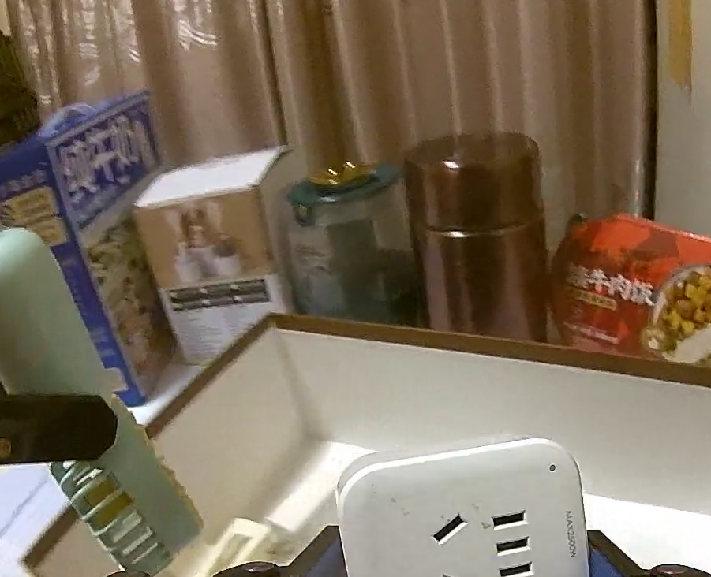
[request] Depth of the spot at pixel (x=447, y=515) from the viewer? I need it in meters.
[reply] 0.106
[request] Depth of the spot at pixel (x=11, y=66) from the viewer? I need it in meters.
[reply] 1.704
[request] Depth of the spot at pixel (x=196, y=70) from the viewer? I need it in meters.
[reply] 1.504
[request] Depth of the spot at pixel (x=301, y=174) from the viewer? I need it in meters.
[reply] 0.616
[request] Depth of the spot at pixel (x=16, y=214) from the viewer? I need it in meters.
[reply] 0.469
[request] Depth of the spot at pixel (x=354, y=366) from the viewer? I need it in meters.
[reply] 0.399
